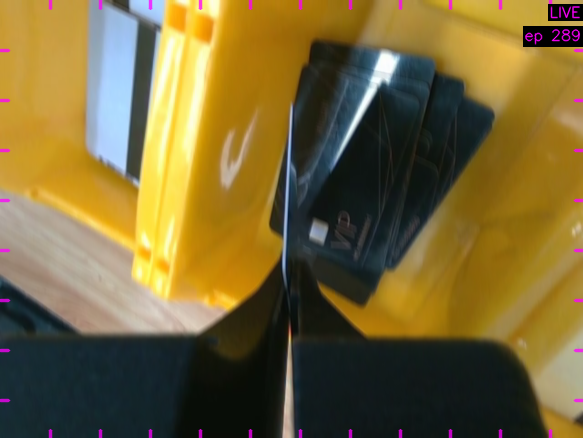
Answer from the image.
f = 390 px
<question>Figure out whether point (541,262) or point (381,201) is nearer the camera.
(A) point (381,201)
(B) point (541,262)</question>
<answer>B</answer>
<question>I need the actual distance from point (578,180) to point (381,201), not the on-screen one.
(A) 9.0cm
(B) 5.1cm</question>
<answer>A</answer>
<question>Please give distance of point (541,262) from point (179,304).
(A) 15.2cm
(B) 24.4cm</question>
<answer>B</answer>
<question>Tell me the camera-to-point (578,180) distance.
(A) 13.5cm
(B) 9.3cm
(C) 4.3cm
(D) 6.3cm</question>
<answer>B</answer>
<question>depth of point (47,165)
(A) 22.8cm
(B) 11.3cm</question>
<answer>A</answer>
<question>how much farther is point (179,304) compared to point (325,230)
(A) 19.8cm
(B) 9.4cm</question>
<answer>B</answer>
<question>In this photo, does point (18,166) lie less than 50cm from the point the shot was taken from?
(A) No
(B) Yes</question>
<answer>B</answer>
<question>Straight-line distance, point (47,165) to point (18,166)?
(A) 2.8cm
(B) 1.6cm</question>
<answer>B</answer>
